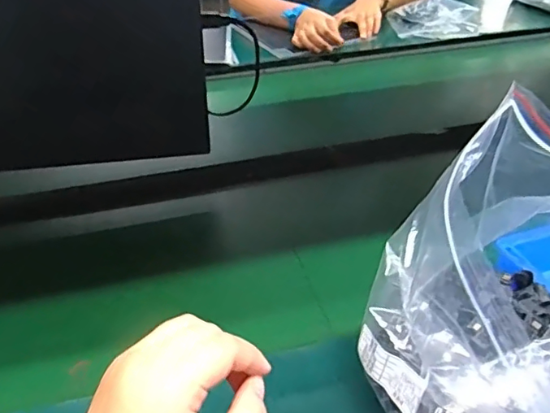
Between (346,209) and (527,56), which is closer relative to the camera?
(346,209)

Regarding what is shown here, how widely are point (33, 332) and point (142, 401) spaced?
0.334m

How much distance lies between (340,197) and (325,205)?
2.3cm

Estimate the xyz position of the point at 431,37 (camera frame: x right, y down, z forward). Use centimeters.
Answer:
(33.3, -35.9, 114.1)

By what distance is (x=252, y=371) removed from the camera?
279 mm

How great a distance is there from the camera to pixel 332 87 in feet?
3.173

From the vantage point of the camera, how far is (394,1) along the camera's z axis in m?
1.275

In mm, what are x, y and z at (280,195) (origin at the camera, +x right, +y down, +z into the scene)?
(7, -14, 698)

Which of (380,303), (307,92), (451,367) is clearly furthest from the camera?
(307,92)

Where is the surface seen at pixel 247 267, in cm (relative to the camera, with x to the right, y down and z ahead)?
(-3.1, 6.8, 60.0)

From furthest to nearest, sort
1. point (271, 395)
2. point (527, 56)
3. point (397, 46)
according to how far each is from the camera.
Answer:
point (527, 56), point (397, 46), point (271, 395)

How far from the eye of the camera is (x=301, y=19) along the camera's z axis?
3.746ft

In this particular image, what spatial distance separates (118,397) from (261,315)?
0.986ft

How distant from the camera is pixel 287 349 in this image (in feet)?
1.642

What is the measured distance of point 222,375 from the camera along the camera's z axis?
0.841ft

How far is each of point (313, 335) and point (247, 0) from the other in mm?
985

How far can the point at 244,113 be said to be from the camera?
34.45 inches

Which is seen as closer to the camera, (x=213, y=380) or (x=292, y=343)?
(x=213, y=380)

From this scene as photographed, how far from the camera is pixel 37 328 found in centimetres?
52.8

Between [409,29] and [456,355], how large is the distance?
99.3 cm

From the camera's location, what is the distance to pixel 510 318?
1.297ft

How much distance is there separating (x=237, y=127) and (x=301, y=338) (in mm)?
459

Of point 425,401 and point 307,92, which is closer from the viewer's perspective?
point 425,401
